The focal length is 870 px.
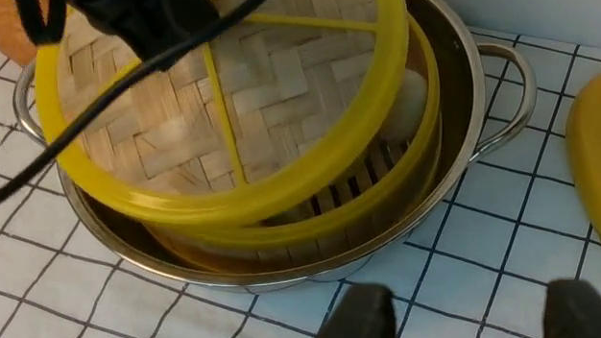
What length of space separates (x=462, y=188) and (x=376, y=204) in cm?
11.3

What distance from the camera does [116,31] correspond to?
417 mm

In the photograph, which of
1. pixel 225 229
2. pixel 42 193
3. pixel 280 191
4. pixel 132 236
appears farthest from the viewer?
pixel 42 193

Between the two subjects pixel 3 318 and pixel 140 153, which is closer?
pixel 140 153

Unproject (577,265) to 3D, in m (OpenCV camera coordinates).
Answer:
(0.179, 0.064, 0.552)

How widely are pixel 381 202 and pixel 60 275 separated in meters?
0.23

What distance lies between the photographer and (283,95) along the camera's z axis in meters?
0.47

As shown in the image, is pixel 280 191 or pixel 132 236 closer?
pixel 280 191

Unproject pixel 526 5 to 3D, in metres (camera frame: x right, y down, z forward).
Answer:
(0.174, -0.127, 0.656)

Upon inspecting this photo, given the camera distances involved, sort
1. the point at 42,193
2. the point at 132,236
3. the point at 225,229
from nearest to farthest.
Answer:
the point at 225,229 < the point at 132,236 < the point at 42,193

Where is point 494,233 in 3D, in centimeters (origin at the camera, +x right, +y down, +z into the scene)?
(13.0, 4.4, 57.6)

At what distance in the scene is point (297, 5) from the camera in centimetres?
49.8

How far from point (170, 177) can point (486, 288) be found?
217 mm

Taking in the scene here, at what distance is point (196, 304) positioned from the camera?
58.7 cm

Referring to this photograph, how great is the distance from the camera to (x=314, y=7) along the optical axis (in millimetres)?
495

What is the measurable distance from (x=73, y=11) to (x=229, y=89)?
0.353 feet

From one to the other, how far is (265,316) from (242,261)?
0.181 ft

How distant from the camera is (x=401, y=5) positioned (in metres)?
0.49

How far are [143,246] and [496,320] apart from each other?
0.719 feet

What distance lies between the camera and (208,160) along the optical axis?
18.35 inches

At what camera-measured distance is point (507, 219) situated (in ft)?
1.90

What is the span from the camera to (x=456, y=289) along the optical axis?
558 mm
